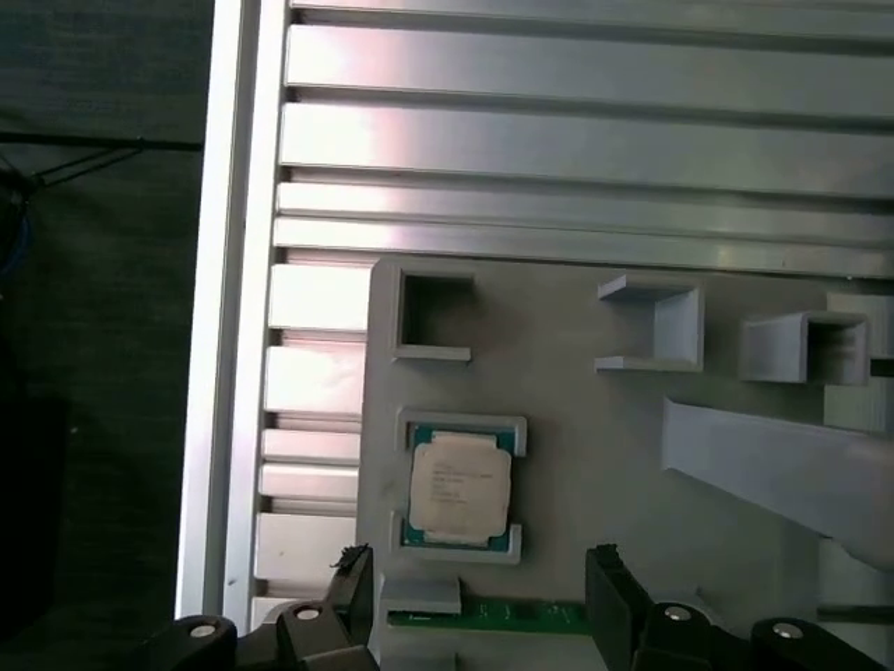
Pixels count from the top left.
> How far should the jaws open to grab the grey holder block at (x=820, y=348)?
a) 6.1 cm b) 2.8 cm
b
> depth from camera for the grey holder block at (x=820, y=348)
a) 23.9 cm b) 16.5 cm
a
